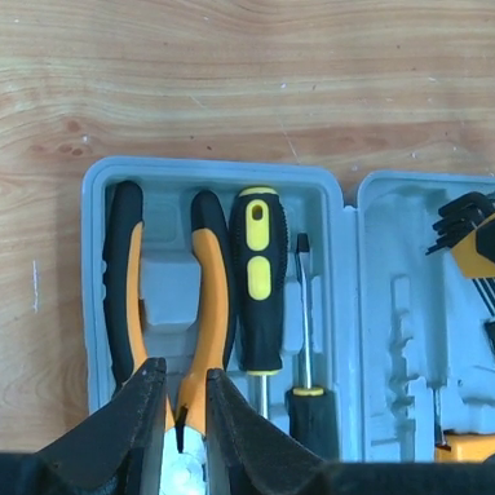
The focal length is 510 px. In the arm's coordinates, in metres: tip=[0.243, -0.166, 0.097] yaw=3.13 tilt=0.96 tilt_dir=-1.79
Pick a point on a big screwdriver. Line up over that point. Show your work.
Big screwdriver: at (257, 275)
Spot straight below the gripper: (131, 361)
Gap right in the picture ~ 0.050 m
Gap up in the picture ~ 0.039 m
Picture right, in the arm's axes = (cos(yaw), sin(yaw)) = (cos(3.13), sin(3.13)) = (-1.000, 0.012)
Picture up, in the arm's axes = (-sin(yaw), cos(yaw)) = (-0.012, -1.000)
Move = gap right * picture right + gap up * picture up = 0.050 * (-1.000, 0.012) + 0.039 * (-0.012, -1.000) = (-0.050, -0.038) m
Target = tip + move = (0.243, -0.166) + (-0.050, -0.038) = (0.193, -0.204) m
Distance to move = sqrt((-0.050)**2 + (-0.038)**2) = 0.063 m
Lined up before the move (within 0.02 m)? 0.063 >= 0.02, so no
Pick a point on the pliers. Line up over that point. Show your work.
Pliers: at (211, 295)
Spot straight below the gripper: (131, 361)
Gap right in the picture ~ 0.030 m
Gap up in the picture ~ 0.029 m
Picture right, in the arm's axes = (cos(yaw), sin(yaw)) = (cos(3.13), sin(3.13)) = (-1.000, 0.012)
Picture up, in the arm's axes = (-sin(yaw), cos(yaw)) = (-0.012, -1.000)
Move = gap right * picture right + gap up * picture up = 0.030 * (-1.000, 0.012) + 0.029 * (-0.012, -1.000) = (-0.030, -0.029) m
Target = tip + move = (0.243, -0.166) + (-0.030, -0.029) = (0.213, -0.195) m
Distance to move = sqrt((-0.030)**2 + (-0.029)**2) = 0.042 m
Lined up before the move (within 0.02 m)? 0.042 >= 0.02, so no
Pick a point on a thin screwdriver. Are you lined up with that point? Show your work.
Thin screwdriver: at (310, 418)
Spot straight below the gripper: (131, 361)
Gap right in the picture ~ 0.080 m
Gap up in the picture ~ -0.024 m
Picture right, in the arm's axes = (cos(yaw), sin(yaw)) = (cos(3.13), sin(3.13)) = (-1.000, 0.012)
Picture up, in the arm's axes = (-sin(yaw), cos(yaw)) = (-0.012, -1.000)
Move = gap right * picture right + gap up * picture up = 0.080 * (-1.000, 0.012) + (-0.024) * (-0.012, -1.000) = (-0.080, 0.025) m
Target = tip + move = (0.243, -0.166) + (-0.080, 0.025) = (0.163, -0.141) m
Distance to move = sqrt((-0.080)**2 + 0.025**2) = 0.084 m
Lined up (within 0.02 m)? 0.084 >= 0.02, so no
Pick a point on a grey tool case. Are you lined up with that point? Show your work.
Grey tool case: at (211, 171)
Spot straight below the gripper: (131, 361)
Gap right in the picture ~ 0.027 m
Gap up in the picture ~ 0.082 m
Picture right, in the arm's axes = (cos(yaw), sin(yaw)) = (cos(3.13), sin(3.13)) = (-1.000, 0.012)
Picture up, in the arm's axes = (-sin(yaw), cos(yaw)) = (-0.012, -1.000)
Move = gap right * picture right + gap up * picture up = 0.027 * (-1.000, 0.012) + 0.082 * (-0.012, -1.000) = (-0.028, -0.082) m
Target = tip + move = (0.243, -0.166) + (-0.028, -0.082) = (0.215, -0.248) m
Distance to move = sqrt((-0.028)**2 + (-0.082)**2) = 0.087 m
Lined up (within 0.02 m)? 0.087 >= 0.02, so no
